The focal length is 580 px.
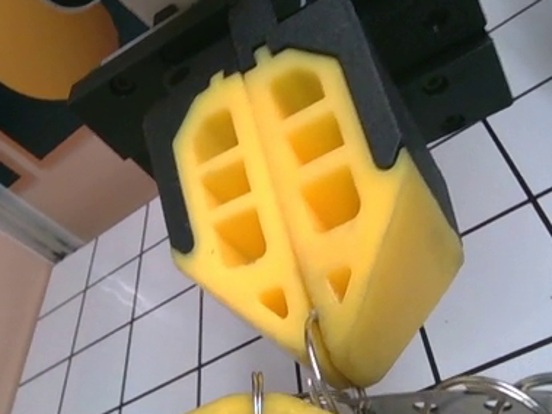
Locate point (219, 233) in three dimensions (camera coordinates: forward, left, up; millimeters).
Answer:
(114, 11, -5)

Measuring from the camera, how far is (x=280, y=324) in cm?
10.1

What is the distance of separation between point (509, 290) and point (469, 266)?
34 mm

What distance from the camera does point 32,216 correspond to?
85.0cm

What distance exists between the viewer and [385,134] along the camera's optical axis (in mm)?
102

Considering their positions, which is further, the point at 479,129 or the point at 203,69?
the point at 479,129

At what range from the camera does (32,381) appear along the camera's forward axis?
664mm

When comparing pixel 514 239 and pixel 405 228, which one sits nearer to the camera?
pixel 405 228

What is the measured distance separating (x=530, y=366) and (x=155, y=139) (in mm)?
284

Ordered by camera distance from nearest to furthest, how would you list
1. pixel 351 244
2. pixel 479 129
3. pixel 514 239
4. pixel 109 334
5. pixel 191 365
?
pixel 351 244 < pixel 514 239 < pixel 479 129 < pixel 191 365 < pixel 109 334

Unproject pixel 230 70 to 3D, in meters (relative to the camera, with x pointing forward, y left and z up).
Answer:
(0.124, 0.010, 0.029)

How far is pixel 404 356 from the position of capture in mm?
381

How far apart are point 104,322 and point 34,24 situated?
363mm

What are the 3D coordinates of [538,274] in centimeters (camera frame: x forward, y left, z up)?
(35.9, -16.1, -4.2)

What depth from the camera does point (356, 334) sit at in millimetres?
97

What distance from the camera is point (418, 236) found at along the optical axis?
105 mm

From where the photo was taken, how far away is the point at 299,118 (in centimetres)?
11.2

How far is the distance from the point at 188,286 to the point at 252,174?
486 mm

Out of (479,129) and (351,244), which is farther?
(479,129)

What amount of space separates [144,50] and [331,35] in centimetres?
5.1

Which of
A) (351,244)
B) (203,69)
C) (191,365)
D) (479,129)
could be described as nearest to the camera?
(351,244)

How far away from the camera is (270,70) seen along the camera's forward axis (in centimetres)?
11.8

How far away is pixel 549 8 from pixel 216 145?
47.3 cm
